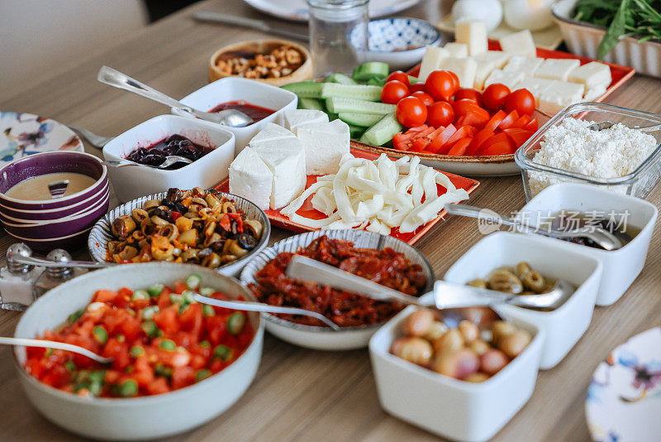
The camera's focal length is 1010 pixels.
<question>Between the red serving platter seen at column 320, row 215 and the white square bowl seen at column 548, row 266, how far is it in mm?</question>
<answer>255 mm</answer>
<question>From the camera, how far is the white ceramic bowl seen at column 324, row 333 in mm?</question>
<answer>780 mm</answer>
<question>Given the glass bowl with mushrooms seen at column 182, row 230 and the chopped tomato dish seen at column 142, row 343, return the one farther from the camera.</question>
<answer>the glass bowl with mushrooms</answer>
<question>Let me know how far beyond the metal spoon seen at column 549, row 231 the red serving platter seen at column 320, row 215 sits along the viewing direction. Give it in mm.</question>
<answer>131 mm</answer>
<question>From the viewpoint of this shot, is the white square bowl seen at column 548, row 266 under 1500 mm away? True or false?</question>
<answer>true</answer>
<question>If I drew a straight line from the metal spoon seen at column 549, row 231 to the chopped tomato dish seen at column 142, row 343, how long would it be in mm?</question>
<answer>354 mm</answer>
